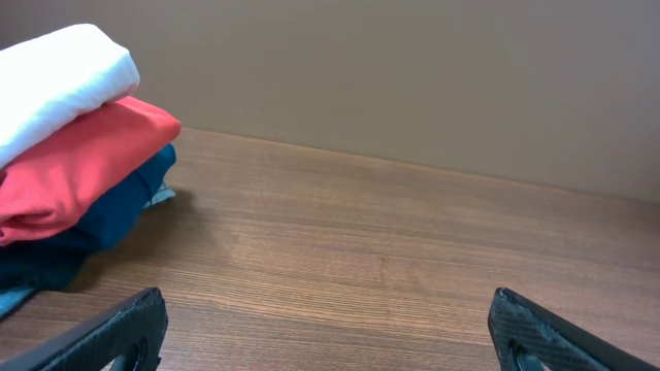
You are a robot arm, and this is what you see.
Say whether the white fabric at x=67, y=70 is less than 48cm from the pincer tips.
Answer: Yep.
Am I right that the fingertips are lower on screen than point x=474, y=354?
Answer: Nope.
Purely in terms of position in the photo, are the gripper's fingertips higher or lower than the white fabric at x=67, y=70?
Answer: Lower.
